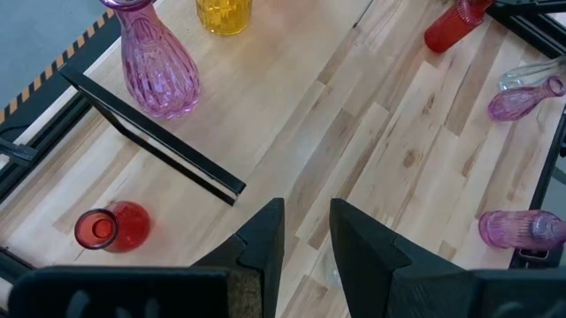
What translation, sideways and vertical only, points the jaws at the red vase seen at (111, 227)?
a) 20.1 cm to the right, 12.0 cm down b) 20.1 cm to the left, 12.0 cm down c) 20.1 cm to the left, 12.0 cm up d) 20.1 cm to the right, 12.0 cm up
b) 20.1 cm to the left, 12.0 cm down
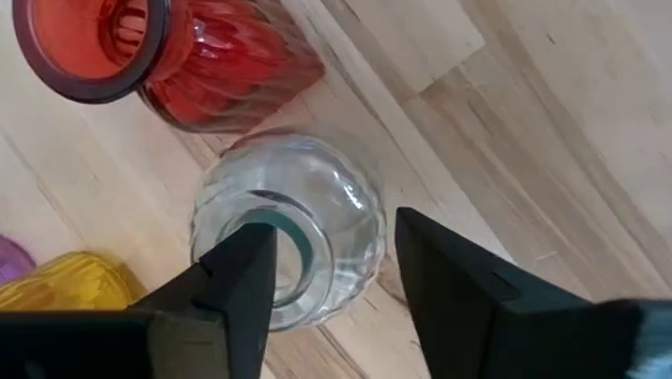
What translation, sideways and vertical only, points the jaws at the red vase seen at (163, 52)?
a) 4.0 cm to the right, 4.7 cm down b) 4.0 cm to the left, 4.7 cm up c) 4.0 cm to the left, 4.7 cm down d) 4.0 cm to the right, 4.7 cm up
b) 4.0 cm to the left, 4.7 cm up
